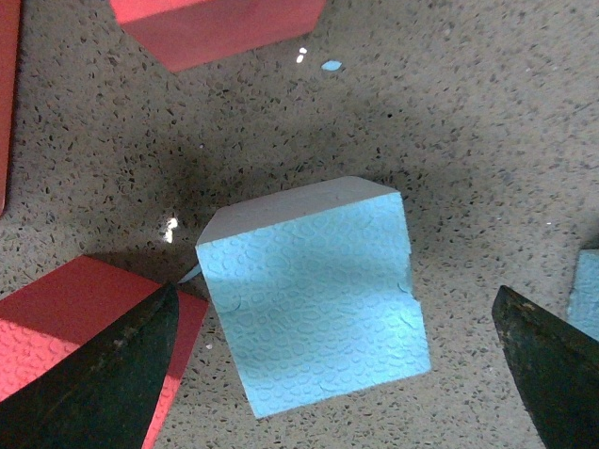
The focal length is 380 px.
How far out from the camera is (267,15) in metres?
0.115

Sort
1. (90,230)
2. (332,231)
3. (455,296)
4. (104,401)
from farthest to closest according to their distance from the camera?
(455,296)
(90,230)
(332,231)
(104,401)

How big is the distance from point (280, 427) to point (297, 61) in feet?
0.542

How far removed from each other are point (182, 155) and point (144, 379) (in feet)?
0.308

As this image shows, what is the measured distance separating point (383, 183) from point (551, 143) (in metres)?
0.079

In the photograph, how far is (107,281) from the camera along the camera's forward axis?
140mm

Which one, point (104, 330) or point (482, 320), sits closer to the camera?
point (104, 330)

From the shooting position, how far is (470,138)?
0.163 meters

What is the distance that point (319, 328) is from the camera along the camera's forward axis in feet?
0.347

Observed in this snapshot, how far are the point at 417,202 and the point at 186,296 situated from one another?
10.7 centimetres

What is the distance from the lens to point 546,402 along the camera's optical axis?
82mm

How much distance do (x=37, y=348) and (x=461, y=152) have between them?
0.552 feet

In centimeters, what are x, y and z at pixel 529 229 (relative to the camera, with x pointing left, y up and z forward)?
(-10.7, -0.2, 17.4)

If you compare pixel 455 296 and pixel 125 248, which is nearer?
pixel 125 248

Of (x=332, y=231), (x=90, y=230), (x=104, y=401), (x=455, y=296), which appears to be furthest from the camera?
(x=455, y=296)

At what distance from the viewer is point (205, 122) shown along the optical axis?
15.0 cm

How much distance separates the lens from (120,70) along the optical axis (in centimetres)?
14.3

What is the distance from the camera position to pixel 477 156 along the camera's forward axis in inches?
6.48

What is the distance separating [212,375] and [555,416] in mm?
133

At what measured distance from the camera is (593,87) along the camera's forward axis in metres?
0.165

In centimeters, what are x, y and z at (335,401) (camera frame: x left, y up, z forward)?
(-1.7, -8.5, 17.9)

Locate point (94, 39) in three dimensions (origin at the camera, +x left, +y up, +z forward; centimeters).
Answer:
(7.7, 7.0, 14.1)
